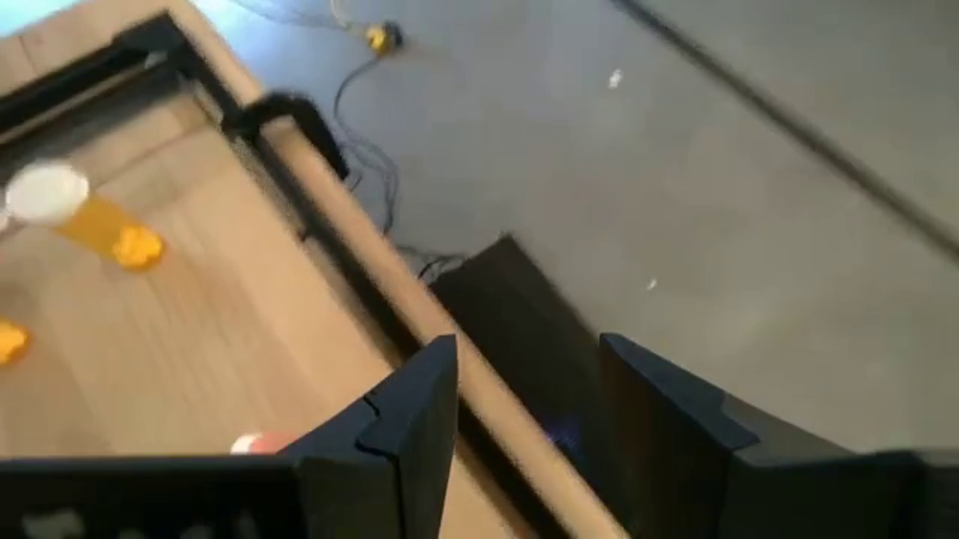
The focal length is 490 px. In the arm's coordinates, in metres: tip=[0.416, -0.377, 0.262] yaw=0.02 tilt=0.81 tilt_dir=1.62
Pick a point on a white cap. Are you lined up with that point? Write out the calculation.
White cap: pixel (48, 189)
Where the gripper would land if lowered vertically: (516, 455)
Error right in the image ≈ -0.188 m
Error up in the image ≈ 0.082 m
Image right, in the arm's axes = (cos(yaw), sin(yaw)) = (cos(0.02), sin(0.02)) = (1.000, 0.020)
Image up, in the arm's axes = (-sin(yaw), cos(yaw)) = (-0.020, 1.000)
Move = error right × image right + error up × image up = -0.188 × (1.000, 0.020) + 0.082 × (-0.020, 1.000) = (-0.190, 0.078) m
Target = tip + move = (0.416, -0.377) + (-0.190, 0.078) = (0.226, -0.299) m
Length of the move = √((-0.190)² + 0.078²) = 0.205 m
Lined up (within 0.02 m)? 0.205 ≥ 0.02, so no
